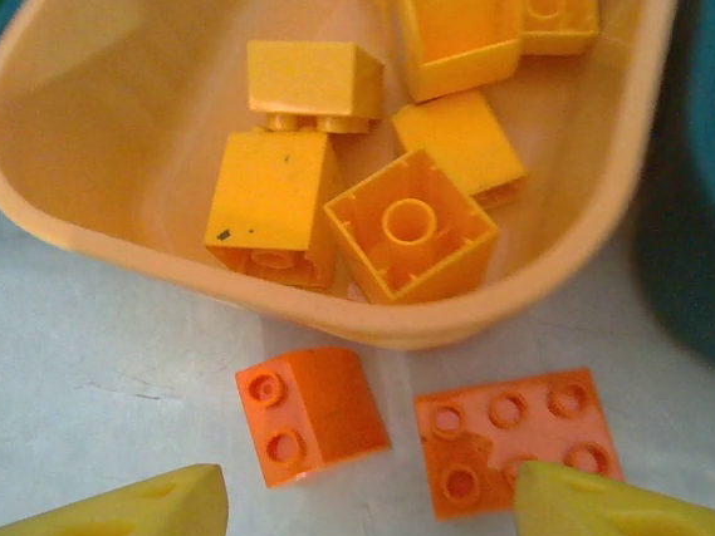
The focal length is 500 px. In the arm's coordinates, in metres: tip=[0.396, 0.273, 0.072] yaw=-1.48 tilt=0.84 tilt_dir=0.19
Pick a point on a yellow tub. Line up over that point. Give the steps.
Yellow tub: pixel (490, 316)
Where the gripper would land: (389, 492)
Offset right in the image: about 0.025 m
Offset up in the image: about 0.030 m
Image right, in the arm's axes = (cos(yaw), sin(yaw)) = (cos(-1.48), sin(-1.48)) = (0.091, -0.996)
Image up, in the arm's axes = (-sin(yaw), cos(yaw)) = (0.996, 0.091)
Move = offset right * image right + offset up * image up = 0.025 * (0.091, -0.996) + 0.030 * (0.996, 0.091) = (0.032, -0.022) m
New position = tip + move = (0.396, 0.273) + (0.032, -0.022) = (0.428, 0.251) m
Length of the move = sqrt(0.032^2 + (-0.022)^2) = 0.039 m
Already lined up (within 0.02 m)? 0.039 >= 0.02, so no
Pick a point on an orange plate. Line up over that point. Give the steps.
Orange plate: pixel (518, 437)
Where the gripper would land: (389, 492)
Offset right in the image: about 0.035 m
Offset up in the image: about 0.013 m
Image right, in the arm's axes = (cos(yaw), sin(yaw)) = (cos(-1.48), sin(-1.48)) = (0.091, -0.996)
Image up, in the arm's axes = (-sin(yaw), cos(yaw)) = (0.996, 0.091)
Move = offset right * image right + offset up * image up = 0.035 * (0.091, -0.996) + 0.013 * (0.996, 0.091) = (0.016, -0.034) m
New position = tip + move = (0.396, 0.273) + (0.016, -0.034) = (0.412, 0.239) m
Length of the move = sqrt(0.016^2 + (-0.034)^2) = 0.038 m
Already lined up (within 0.02 m)? 0.038 >= 0.02, so no
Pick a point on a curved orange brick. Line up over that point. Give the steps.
Curved orange brick: pixel (311, 412)
Where the gripper would land: (389, 492)
Offset right in the image: about -0.017 m
Offset up in the image: about 0.019 m
Image right, in the arm's axes = (cos(yaw), sin(yaw)) = (cos(-1.48), sin(-1.48)) = (0.091, -0.996)
Image up, in the arm's axes = (-sin(yaw), cos(yaw)) = (0.996, 0.091)
Move = offset right * image right + offset up * image up = -0.017 * (0.091, -0.996) + 0.019 * (0.996, 0.091) = (0.017, 0.019) m
New position = tip + move = (0.396, 0.273) + (0.017, 0.019) = (0.413, 0.292) m
Length of the move = sqrt(0.017^2 + 0.019^2) = 0.025 m
Already lined up (within 0.02 m)? 0.025 >= 0.02, so no
